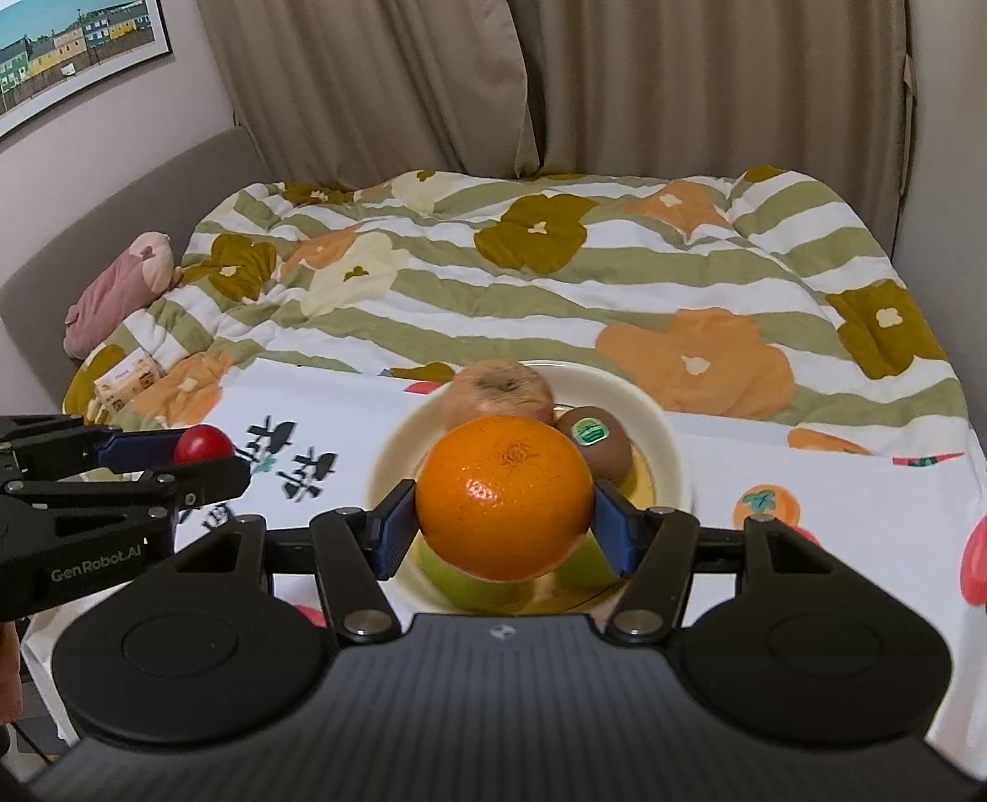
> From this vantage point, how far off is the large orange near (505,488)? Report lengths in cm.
The range from the camera to the large orange near (505,488) is 11.8 centimetres.
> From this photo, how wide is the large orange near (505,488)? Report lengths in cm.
A gripper closing on the large orange near (505,488) needs an opening of about 5.0 centimetres.
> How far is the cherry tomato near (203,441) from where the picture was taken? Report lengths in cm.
From the lens, the cherry tomato near (203,441) is about 16.9 centimetres away.
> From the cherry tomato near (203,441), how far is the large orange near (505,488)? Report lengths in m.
A string stretched from the cherry tomato near (203,441) to the large orange near (505,488) would measure 0.140 metres.
